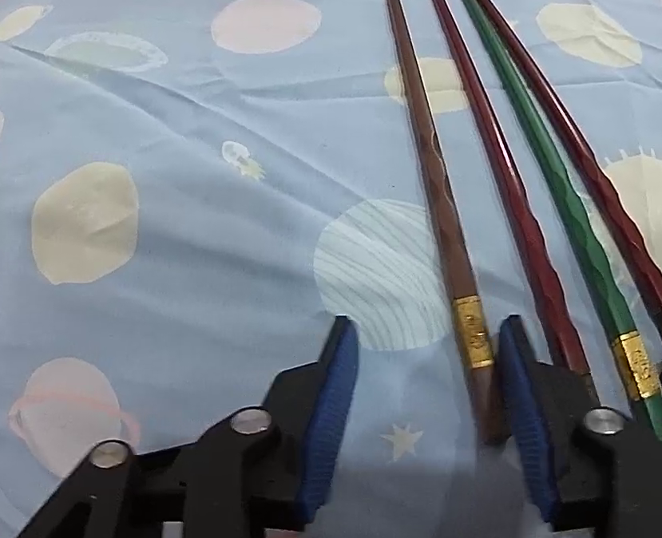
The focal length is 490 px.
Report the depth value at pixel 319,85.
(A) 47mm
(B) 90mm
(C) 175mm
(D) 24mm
C

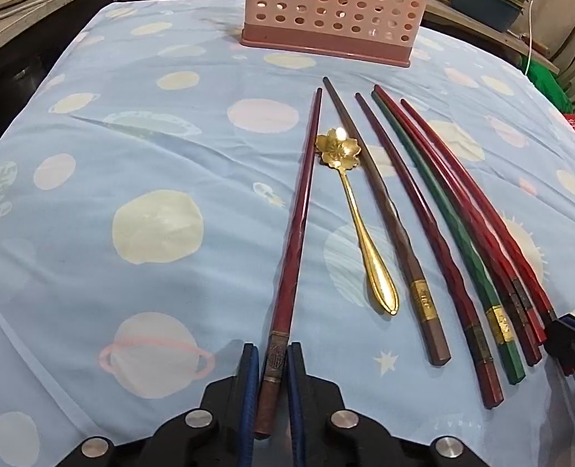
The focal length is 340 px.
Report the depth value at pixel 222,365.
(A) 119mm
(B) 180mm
A

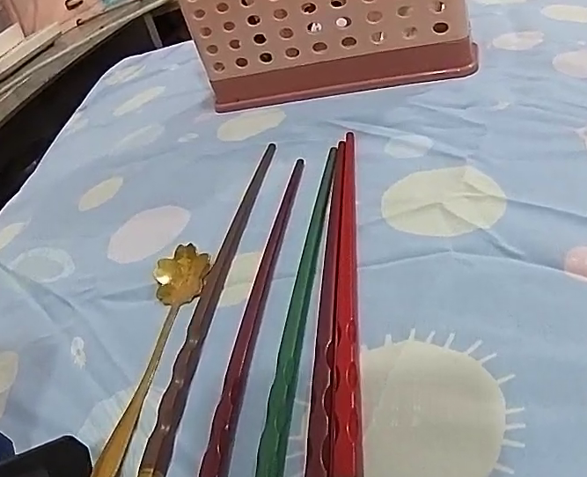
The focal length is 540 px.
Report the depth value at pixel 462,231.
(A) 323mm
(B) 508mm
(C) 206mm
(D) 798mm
C

